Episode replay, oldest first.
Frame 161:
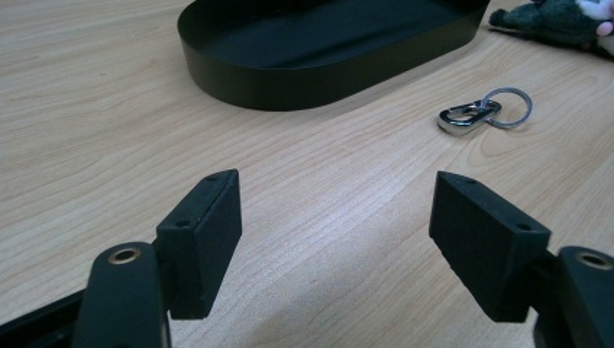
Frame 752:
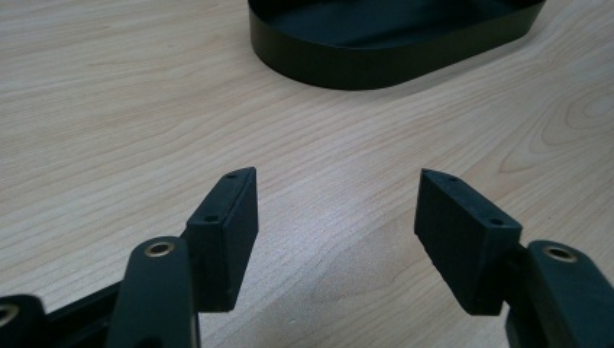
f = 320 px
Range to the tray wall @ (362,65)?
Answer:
Close to 0.206 m.
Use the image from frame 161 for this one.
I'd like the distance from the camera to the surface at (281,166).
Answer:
0.179 m, roughly.
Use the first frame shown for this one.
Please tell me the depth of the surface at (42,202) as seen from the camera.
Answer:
About 0.159 m from the camera.
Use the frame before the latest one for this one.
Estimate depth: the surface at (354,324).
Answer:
I'd estimate 0.124 m.
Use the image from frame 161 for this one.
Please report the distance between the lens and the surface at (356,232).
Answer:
Around 0.152 m.
